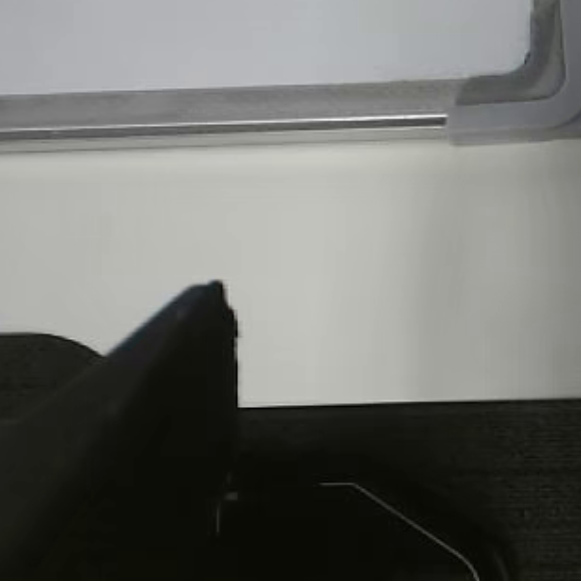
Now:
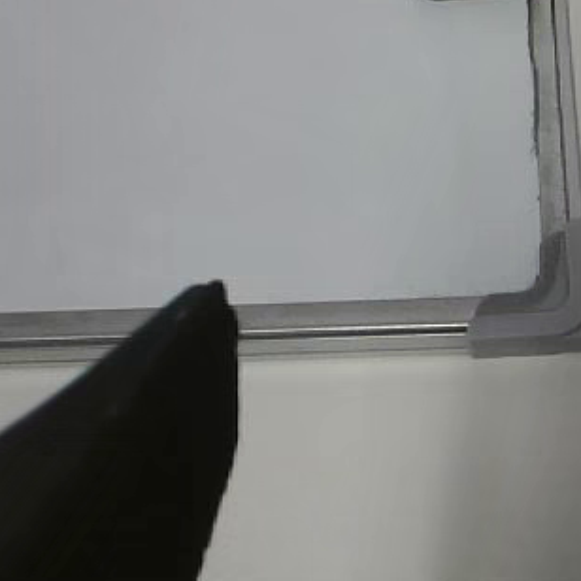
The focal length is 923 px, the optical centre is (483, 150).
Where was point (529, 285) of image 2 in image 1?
[518, 66]
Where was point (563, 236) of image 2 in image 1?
[558, 6]
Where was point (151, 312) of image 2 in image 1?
[76, 97]
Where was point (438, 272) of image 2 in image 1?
[410, 49]
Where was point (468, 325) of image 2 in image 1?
[447, 116]
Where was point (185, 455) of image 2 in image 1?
on the gripper
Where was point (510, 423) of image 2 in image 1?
[496, 221]
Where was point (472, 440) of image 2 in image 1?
[455, 240]
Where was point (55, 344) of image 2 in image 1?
out of view
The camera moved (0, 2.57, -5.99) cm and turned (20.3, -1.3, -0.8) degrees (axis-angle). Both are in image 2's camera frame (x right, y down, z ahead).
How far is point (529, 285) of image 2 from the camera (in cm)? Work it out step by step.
Same point in image 1: (518, 66)
Lens distortion: small
With the camera's turn undone = (518, 66) rotated by (-20.3, 1.3, 0.8) degrees = (540, 400)
Disparity in y = 400 - 285 = 115 px
Pixels from centre = 400 - 150 = 250 px
Depth = (focal length · move down - pixels from centre · move ahead) / disparity = (923 · 2.57 - 250 · (-5.99)) / 115 = (2372.11 - (-1497.5)) / 115 = 3869.61 / 115 = 33.6 cm
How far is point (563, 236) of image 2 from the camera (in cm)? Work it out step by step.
Same point in image 1: (558, 6)
Lens distortion: small
With the camera's turn undone = (558, 6) rotated by (-20.3, 1.3, 0.8) degrees = (580, 338)
Disparity in y = 338 - 236 = 102 px
Pixels from centre = 338 - 150 = 188 px
Depth = (focal length · move down - pixels from centre · move ahead) / disparity = (923 · 2.57 - 188 · (-5.99)) / 102 = (2372.11 - (-1126.12)) / 102 = 3498.23 / 102 = 34.3 cm
